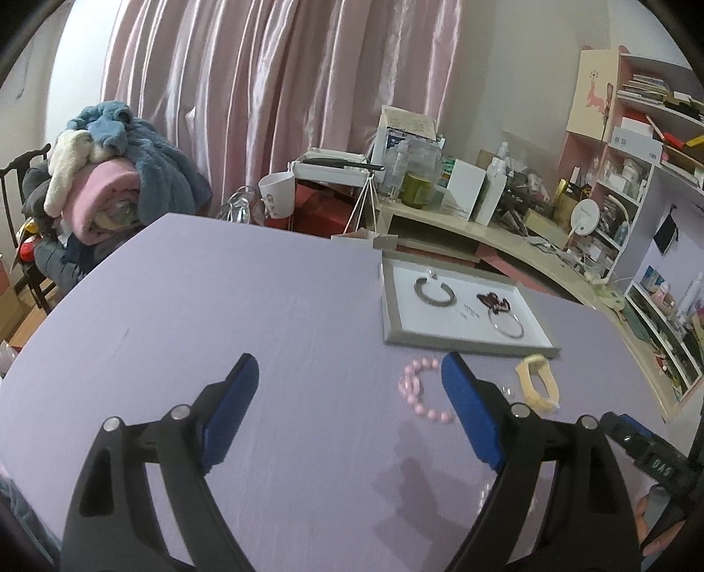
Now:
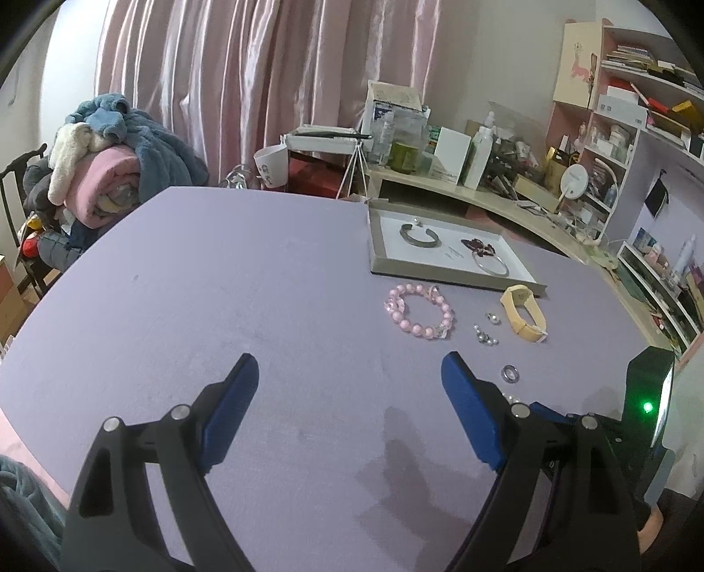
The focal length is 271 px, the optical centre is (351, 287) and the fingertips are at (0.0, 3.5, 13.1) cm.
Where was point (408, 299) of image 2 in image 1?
[423, 376]
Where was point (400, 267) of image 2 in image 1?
[416, 338]
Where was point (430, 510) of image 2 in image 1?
out of view
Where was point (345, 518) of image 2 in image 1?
out of view
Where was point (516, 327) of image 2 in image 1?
[530, 401]
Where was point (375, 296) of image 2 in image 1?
[389, 374]
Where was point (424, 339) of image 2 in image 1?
[439, 424]
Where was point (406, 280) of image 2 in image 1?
[421, 351]
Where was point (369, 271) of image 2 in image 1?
[383, 341]
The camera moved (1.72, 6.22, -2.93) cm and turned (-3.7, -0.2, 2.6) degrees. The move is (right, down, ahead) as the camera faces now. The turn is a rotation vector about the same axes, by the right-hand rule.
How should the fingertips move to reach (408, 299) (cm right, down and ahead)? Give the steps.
Match in image 1: (423, 376)
Lens distortion: too large to triangulate
Estimated depth ≈ 32.1 cm
Right of the camera ≈ 7.0 cm
Down from the camera ≈ 1.4 cm
Offset = (right, down, depth) − fingertips = (7.0, 1.4, 32.1) − (0.0, 3.5, 13.1) = (7.0, -2.1, 19.0) cm
Is that point where the fingertips would close? no
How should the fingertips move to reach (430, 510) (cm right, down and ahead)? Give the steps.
Match in image 1: out of view, so can't triangulate
Estimated depth ≈ 14.2 cm
Right of the camera ≈ 5.8 cm
Down from the camera ≈ 16.4 cm
Offset = (right, down, depth) − fingertips = (5.8, 16.4, 14.2) − (0.0, 3.5, 13.1) = (5.8, 12.9, 1.1) cm
Is that point where the fingertips would close? no
